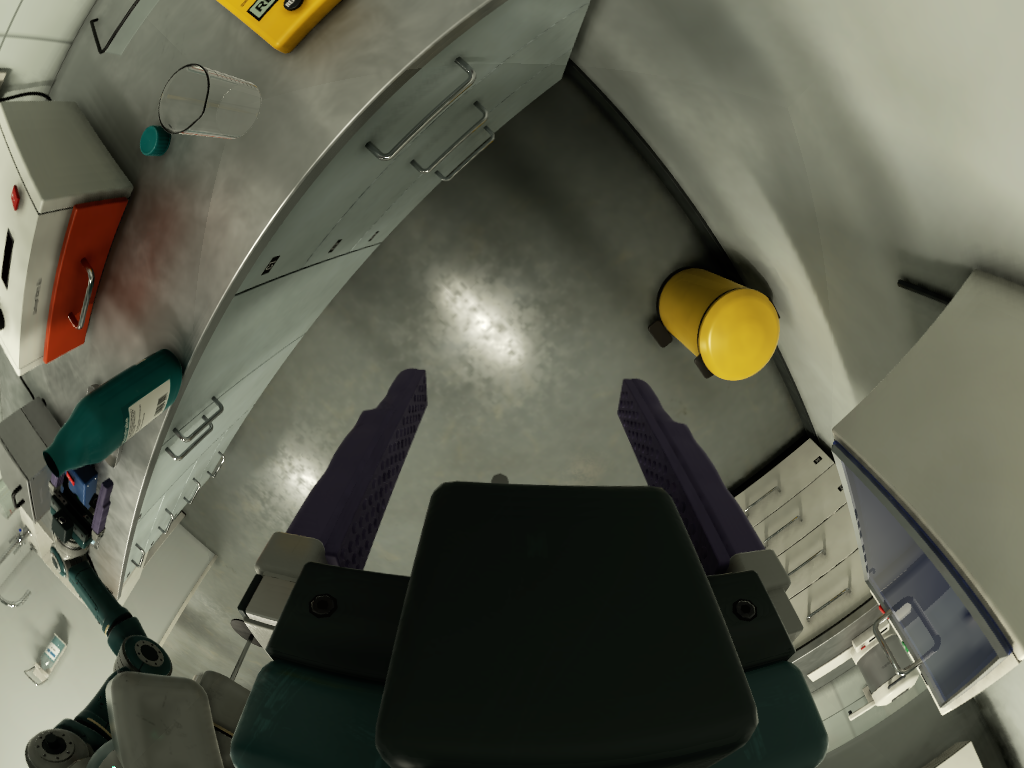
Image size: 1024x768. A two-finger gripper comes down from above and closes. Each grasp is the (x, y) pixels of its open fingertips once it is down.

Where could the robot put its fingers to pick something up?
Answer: [[206, 143], [234, 68]]

